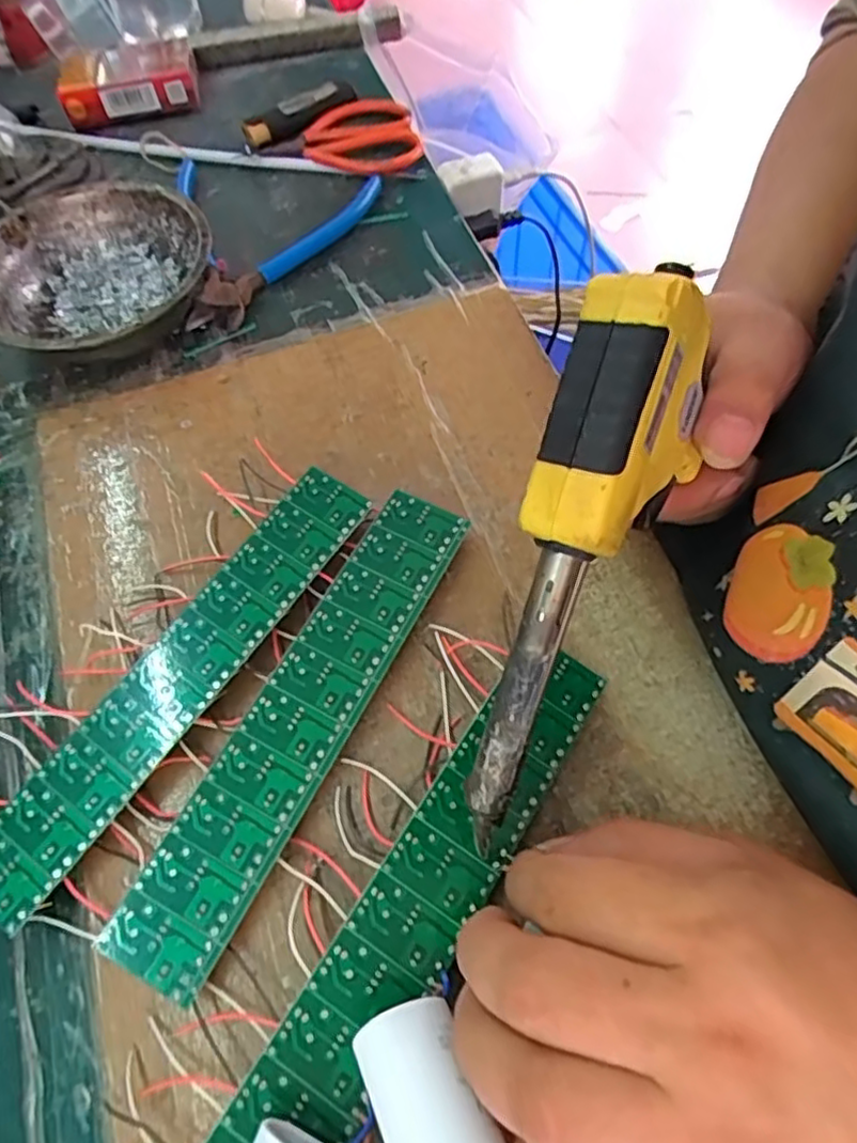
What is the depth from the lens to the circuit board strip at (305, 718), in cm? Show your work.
Edge pixels: (441, 511), (139, 978)
True size parallel to the image plane ≈ 21.8 cm
Size in the image = √((441 − 139)² + (978 − 511)²) = 556 px
Focal length ≈ 690 px
Depth = focal length × true size / size in the image = 690 × 21.8 / 556 = 27.1 cm
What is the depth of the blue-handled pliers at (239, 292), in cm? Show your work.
Edge pixels: (194, 331), (375, 176)
True size parallel to the image plane ≈ 14.0 cm
Size in the image = √((375 − 194)² + (331 − 176)²) = 238 px
Depth = focal length × true size / size in the image = 690 × 14.0 / 238 = 40.6 cm
